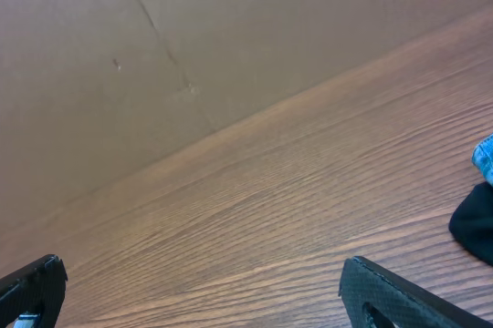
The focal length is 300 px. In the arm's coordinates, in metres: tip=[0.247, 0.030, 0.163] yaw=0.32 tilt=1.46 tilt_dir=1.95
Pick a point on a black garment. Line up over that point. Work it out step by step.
Black garment: at (477, 223)
Going straight down, the gripper lands: below the picture
Offset right in the picture ≈ 0.143 m
Offset up in the picture ≈ 0.100 m
Picture right, in the arm's axes = (cos(yaw), sin(yaw)) = (cos(0.32), sin(0.32)) = (0.949, 0.315)
Picture up, in the arm's axes = (-sin(yaw), cos(yaw)) = (-0.315, 0.949)
Move = offset right × picture right + offset up × picture up = 0.143 × (0.949, 0.315) + 0.100 × (-0.315, 0.949) = (0.104, 0.140) m
Goal = tip + move = (0.247, 0.030) + (0.104, 0.140) = (0.351, 0.170) m
Length of the move = √(0.104² + 0.140²) = 0.174 m
Lined up to begin with (within 0.02 m)? 0.174 ≥ 0.02, so no
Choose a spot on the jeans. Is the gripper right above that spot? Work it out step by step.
Jeans: at (487, 157)
Going straight down, the gripper lands: below the picture
Offset right in the picture ≈ 0.175 m
Offset up in the picture ≈ 0.135 m
Picture right, in the arm's axes = (cos(yaw), sin(yaw)) = (cos(0.32), sin(0.32)) = (0.949, 0.315)
Picture up, in the arm's axes = (-sin(yaw), cos(yaw)) = (-0.315, 0.949)
Move = offset right × picture right + offset up × picture up = 0.175 × (0.949, 0.315) + 0.135 × (-0.315, 0.949) = (0.124, 0.183) m
Goal = tip + move = (0.247, 0.030) + (0.124, 0.183) = (0.371, 0.213) m
Length of the move = √(0.124² + 0.183²) = 0.221 m
Lined up (within 0.02 m)? 0.221 ≥ 0.02, so no
